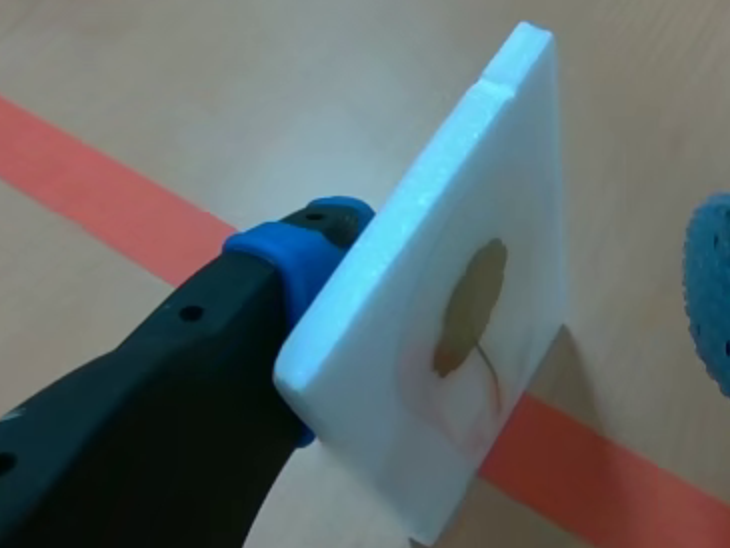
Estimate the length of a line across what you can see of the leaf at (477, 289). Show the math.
True span ≈ 2.1 cm
Edges: (441, 375), (498, 241)
Span in pixels = √((498 − 441)² + (375 − 241)²) = 146 px
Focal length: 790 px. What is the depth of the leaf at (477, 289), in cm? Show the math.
Depth = focal length × true span ÷ span in pixels = 790 × 2.1 ÷ 146 = 11.4 cm
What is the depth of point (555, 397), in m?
0.157
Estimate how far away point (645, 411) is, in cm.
15.4
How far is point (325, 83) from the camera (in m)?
0.207
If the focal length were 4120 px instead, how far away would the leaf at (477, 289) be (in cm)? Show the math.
Depth = focal length × true span ÷ span in pixels = 4120 × 2.1 ÷ 146 = 59.3 cm
